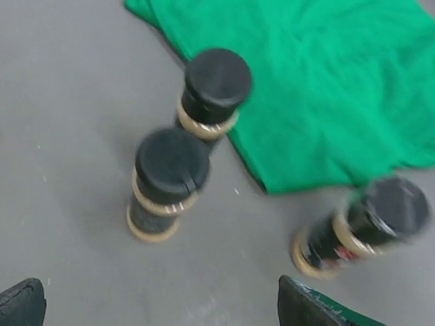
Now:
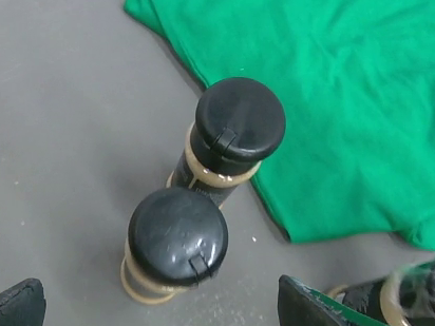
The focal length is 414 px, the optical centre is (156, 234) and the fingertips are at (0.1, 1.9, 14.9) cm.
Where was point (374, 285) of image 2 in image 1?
[329, 214]
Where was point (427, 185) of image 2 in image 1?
[379, 145]
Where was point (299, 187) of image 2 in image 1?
[272, 147]
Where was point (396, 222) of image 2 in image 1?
[354, 175]
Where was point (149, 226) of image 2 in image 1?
[151, 154]
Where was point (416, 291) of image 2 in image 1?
[356, 208]
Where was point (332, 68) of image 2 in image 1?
[298, 50]
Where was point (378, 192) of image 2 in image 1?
[338, 150]
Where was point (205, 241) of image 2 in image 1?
[193, 165]
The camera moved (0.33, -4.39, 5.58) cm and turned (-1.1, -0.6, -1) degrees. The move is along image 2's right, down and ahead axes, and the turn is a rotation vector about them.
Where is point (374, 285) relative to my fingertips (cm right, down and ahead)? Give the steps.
Same point in image 1: (329, 214)
Lens distortion: small
Without the rotation = (329, 214) rotated by (1.1, 0.6, 1) degrees = (335, 209)
Shift in y = 209 - 285 = -76 px
Pixels from centre = 209 - 234 = -25 px
Depth = (focal length · move down - pixels from centre · move ahead) / shift = (414 · (-4.39) - (-25) · 5.58) / (-76) = (-1817.46 - (-139.5)) / (-76) = -1677.96 / (-76) = 22.1 cm
Right of the camera ≈ 11.8 cm
Down from the camera ≈ 2.7 cm
Offset = (right, down, depth) - fingertips = (11.8, 2.7, 22.1) - (0.1, 1.9, 14.9) = (11.7, 0.8, 7.2) cm
Would closing now pinch that exact spot? no
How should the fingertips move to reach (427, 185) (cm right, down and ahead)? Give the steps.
Same point in image 1: (379, 145)
Lens distortion: small
Without the rotation = (379, 145) rotated by (1.1, 0.6, 1) degrees = (387, 140)
Shift in y = 140 - 185 = -45 px
Pixels from centre = 140 - 234 = -94 px
Depth = (focal length · move down - pixels from centre · move ahead) / shift = (414 · (-4.39) - (-94) · 5.58) / (-45) = (-1817.46 - (-524.52)) / (-45) = -1292.94 / (-45) = 28.7 cm
Right of the camera ≈ 19.1 cm
Down from the camera ≈ -3.5 cm
Offset = (right, down, depth) - fingertips = (19.1, -3.5, 28.7) - (0.1, 1.9, 14.9) = (19.0, -5.4, 13.8) cm
Would closing now pinch that exact spot? no
